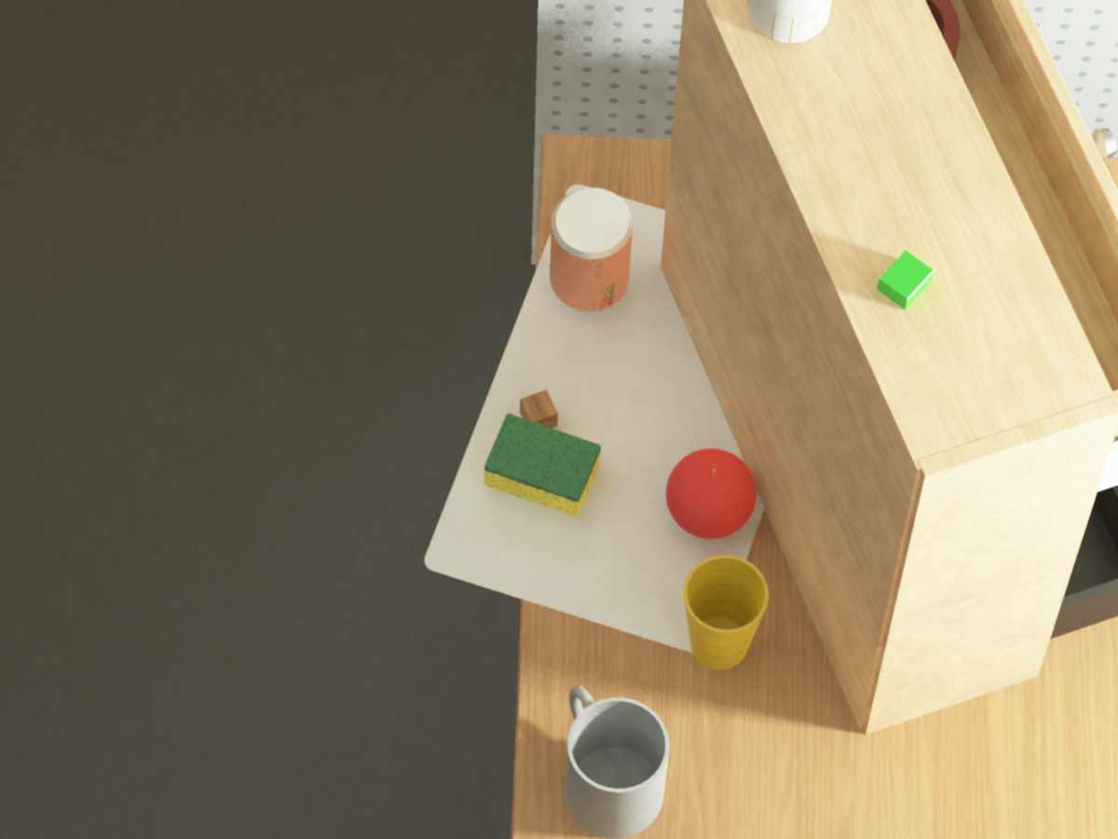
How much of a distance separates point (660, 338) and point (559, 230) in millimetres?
154

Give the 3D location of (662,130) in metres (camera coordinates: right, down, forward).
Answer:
(0.111, -0.308, 4.333)

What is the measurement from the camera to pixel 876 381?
314.7 centimetres

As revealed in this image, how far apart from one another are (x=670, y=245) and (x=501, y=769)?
2.741 feet

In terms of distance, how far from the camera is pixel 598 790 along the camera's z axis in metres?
3.435

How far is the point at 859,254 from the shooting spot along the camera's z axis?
319.1 centimetres

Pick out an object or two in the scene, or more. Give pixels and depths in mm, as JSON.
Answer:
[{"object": "can", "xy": [591, 249], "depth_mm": 3664}, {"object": "cup", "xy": [724, 609], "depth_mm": 3606}]

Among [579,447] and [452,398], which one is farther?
[452,398]

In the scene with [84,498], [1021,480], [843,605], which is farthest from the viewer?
[84,498]

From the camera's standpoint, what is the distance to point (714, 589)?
11.731 ft

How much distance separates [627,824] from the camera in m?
3.502

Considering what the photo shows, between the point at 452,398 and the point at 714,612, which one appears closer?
the point at 714,612

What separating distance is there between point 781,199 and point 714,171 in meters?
0.203

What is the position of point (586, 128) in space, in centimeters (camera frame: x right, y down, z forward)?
(2.9, -31.1, 433.3)

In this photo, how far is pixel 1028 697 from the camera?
3596 millimetres

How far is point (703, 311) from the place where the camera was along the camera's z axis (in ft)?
12.014

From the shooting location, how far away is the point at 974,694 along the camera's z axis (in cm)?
358.7

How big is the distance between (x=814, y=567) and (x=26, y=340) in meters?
1.314
